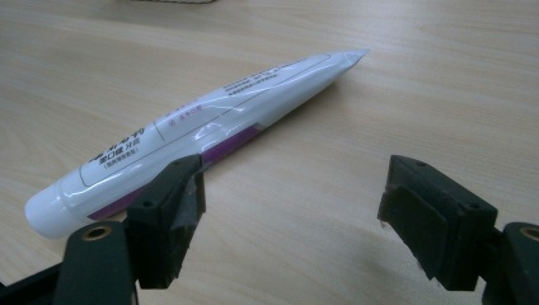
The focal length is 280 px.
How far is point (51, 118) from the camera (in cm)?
21.5
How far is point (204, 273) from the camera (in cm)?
13.2
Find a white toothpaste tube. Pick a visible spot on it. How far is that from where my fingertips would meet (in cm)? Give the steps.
Where the fingertips would meet: at (290, 173), depth ≈ 11.2 cm
White toothpaste tube: at (212, 123), depth ≈ 15.1 cm
Forward = object depth − fingertip depth = 15.1 − 11.2 = 3.9 cm
Right of the fingertips ≈ -3.9 cm
Down from the fingertips ≈ -2.4 cm
Distance = √(forward² + right² + down²) = √(3.9² + (-3.9)² + (-2.4)²) = 6.0 cm
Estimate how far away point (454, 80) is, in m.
0.164
